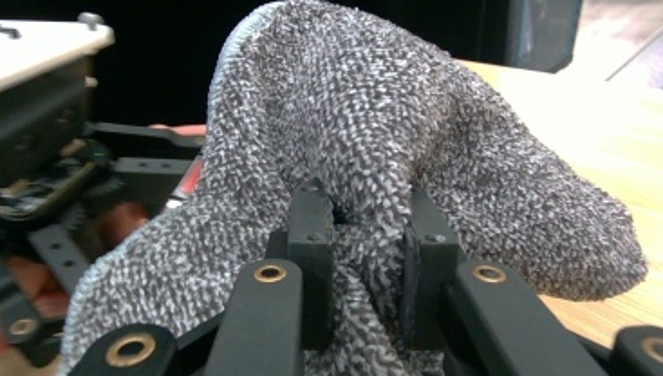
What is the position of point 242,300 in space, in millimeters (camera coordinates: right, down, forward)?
(-14, 18, 63)

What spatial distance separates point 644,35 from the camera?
1.965m

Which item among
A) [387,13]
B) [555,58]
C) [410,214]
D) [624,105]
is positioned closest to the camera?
[410,214]

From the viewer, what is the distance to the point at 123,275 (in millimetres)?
88

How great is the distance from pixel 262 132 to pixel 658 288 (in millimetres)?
251

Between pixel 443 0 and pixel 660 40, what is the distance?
1.340 metres

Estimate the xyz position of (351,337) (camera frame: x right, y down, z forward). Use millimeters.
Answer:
(4, 29, 77)

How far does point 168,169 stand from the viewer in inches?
7.08

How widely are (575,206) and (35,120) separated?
0.574ft

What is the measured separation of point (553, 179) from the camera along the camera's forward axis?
0.401 ft

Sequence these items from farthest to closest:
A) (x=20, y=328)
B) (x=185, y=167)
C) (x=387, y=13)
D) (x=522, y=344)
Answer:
1. (x=387, y=13)
2. (x=185, y=167)
3. (x=20, y=328)
4. (x=522, y=344)

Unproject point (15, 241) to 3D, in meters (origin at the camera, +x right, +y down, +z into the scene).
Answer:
(-0.122, 0.021, 0.148)

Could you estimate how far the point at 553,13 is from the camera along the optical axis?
157.3cm

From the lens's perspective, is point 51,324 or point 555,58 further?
point 555,58

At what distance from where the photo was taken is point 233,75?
0.382 ft

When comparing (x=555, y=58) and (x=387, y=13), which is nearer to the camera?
(x=387, y=13)

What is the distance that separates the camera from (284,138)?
0.366ft

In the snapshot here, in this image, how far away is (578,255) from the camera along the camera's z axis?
110 millimetres

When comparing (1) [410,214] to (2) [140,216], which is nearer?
(1) [410,214]

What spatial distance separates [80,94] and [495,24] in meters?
1.399

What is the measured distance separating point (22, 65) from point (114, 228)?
93mm

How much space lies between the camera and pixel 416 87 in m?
0.110

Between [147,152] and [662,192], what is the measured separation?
1.139 ft
